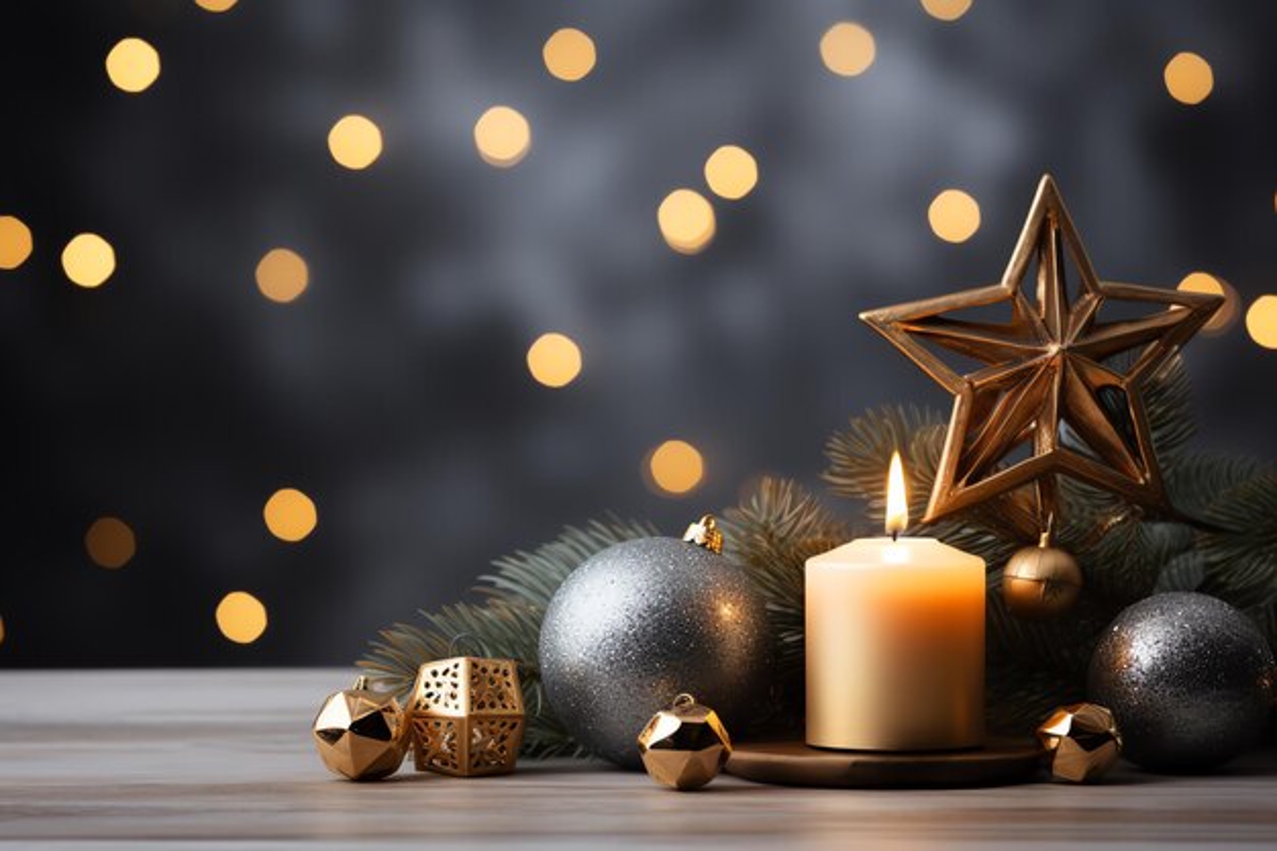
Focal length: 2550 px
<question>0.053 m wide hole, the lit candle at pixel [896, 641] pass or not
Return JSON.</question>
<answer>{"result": false}</answer>
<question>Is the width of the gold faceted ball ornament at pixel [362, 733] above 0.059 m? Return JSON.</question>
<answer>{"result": false}</answer>
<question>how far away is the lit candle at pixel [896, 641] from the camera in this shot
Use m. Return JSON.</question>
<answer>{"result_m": 0.962}</answer>
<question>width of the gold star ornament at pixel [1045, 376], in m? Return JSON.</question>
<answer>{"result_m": 0.140}</answer>
